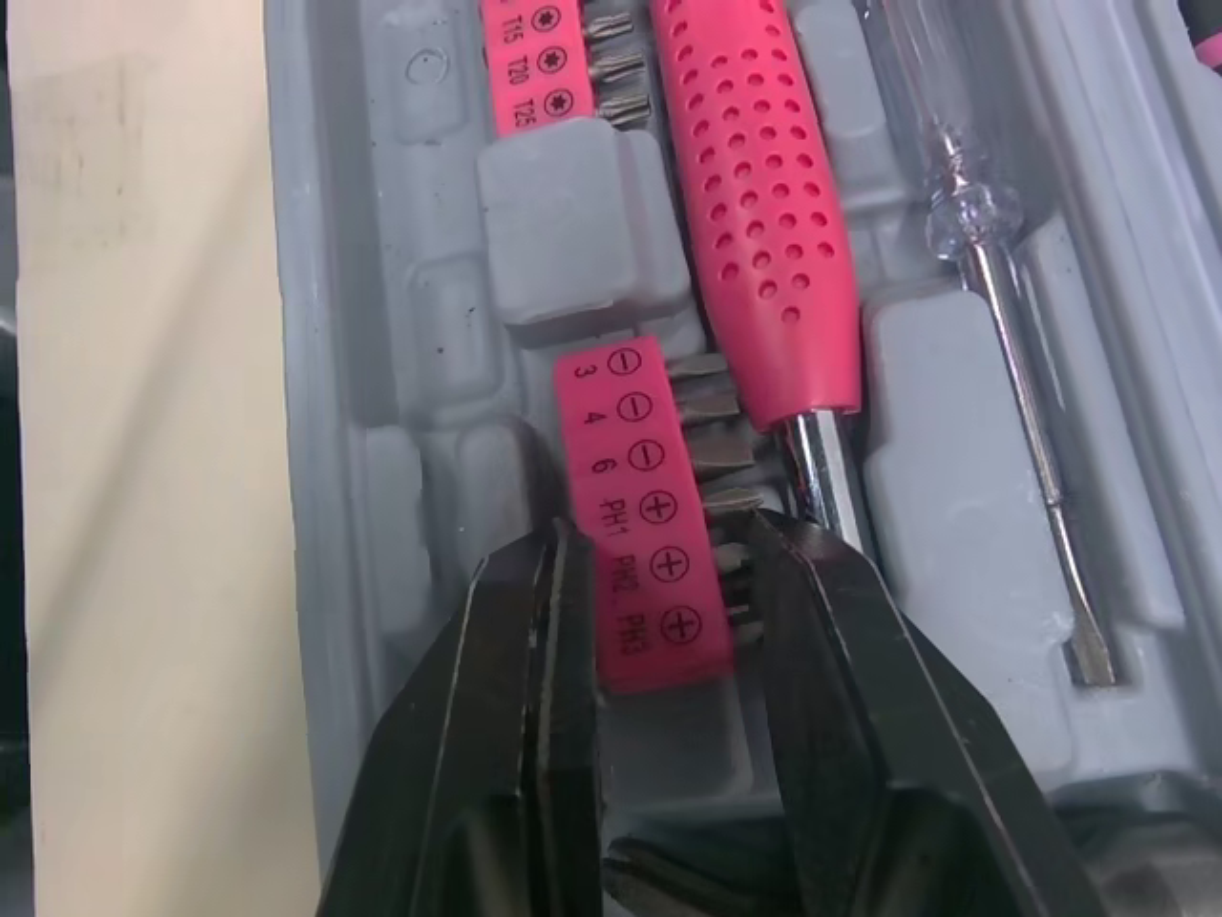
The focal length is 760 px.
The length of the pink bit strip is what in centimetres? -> 4.7 cm
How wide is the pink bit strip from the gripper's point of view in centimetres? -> 1.7 cm
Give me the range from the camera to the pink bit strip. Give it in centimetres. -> 10.3 cm
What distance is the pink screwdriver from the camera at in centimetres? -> 10.5 cm
